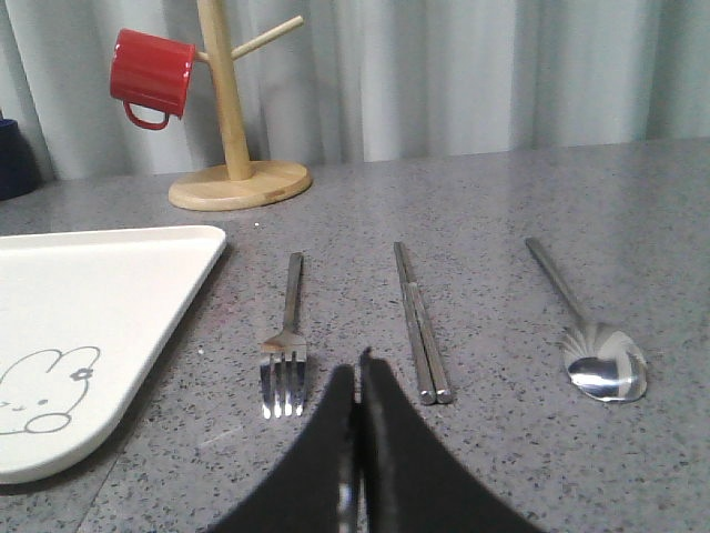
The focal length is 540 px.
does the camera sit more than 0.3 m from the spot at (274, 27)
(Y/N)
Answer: Y
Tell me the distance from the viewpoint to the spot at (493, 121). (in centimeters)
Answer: Around 64.1 cm
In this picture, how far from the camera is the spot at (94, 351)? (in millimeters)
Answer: Around 313 mm
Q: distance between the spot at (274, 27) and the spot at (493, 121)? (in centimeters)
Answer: Around 27.0 cm
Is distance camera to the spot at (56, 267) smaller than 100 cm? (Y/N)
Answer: Y
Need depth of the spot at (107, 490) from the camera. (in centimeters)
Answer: Around 22.0 cm
